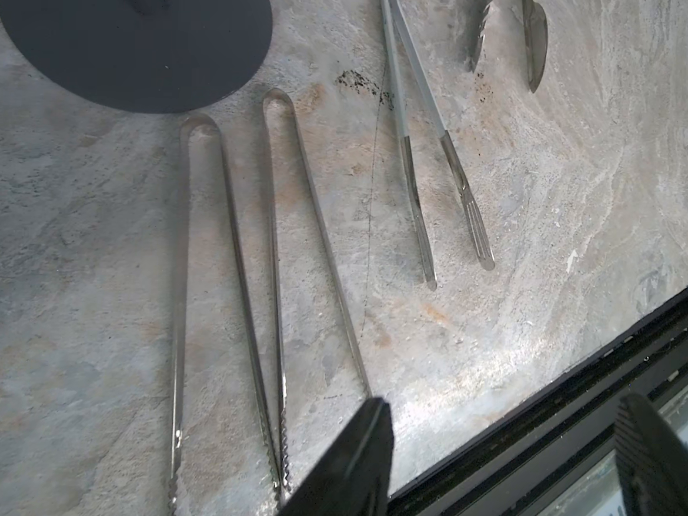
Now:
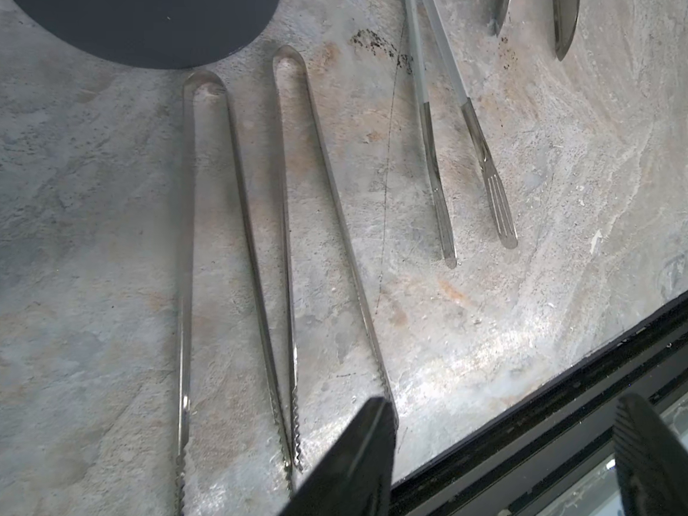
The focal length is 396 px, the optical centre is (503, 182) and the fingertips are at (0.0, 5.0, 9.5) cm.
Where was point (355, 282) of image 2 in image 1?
[340, 307]
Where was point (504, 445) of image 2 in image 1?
[488, 461]
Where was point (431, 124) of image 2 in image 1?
[412, 155]
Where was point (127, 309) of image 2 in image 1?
[123, 339]
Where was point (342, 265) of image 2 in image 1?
[329, 291]
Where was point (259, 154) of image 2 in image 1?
[250, 189]
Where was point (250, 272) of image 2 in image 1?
[241, 300]
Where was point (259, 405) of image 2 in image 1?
[249, 428]
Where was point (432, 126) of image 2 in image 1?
[412, 158]
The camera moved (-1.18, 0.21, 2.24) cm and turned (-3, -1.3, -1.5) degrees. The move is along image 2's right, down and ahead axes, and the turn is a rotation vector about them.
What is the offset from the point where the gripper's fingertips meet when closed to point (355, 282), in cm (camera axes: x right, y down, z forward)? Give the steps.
In image 1: (340, 307)
Lens distortion: small
Without the rotation = (340, 307) rotated by (3, 1.3, 1.5) degrees = (350, 279)
Disparity in x = 350 - 355 = -5 px, too small to triangulate
Depth by eye ≈ 27.3 cm
Right of the camera ≈ -10.2 cm
Down from the camera ≈ 6.4 cm
Offset = (right, down, depth) - fingertips = (-10.2, 6.4, 27.3) - (0.0, 5.0, 9.5) = (-10.2, 1.4, 17.8) cm
Would closing now pinch that exact spot? no
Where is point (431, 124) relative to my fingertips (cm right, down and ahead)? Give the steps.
In image 1: (412, 155)
Lens distortion: small
Without the rotation = (412, 155) rotated by (3, 1.3, 1.5) degrees = (422, 132)
Disparity in x = 422 - 431 = -9 px, too small to triangulate
Depth by eye ≈ 28.9 cm
Right of the camera ≈ -5.2 cm
Down from the camera ≈ -4.0 cm
Offset = (right, down, depth) - fingertips = (-5.2, -4.0, 28.9) - (0.0, 5.0, 9.5) = (-5.2, -9.0, 19.4) cm
Would closing now pinch that exact spot? no
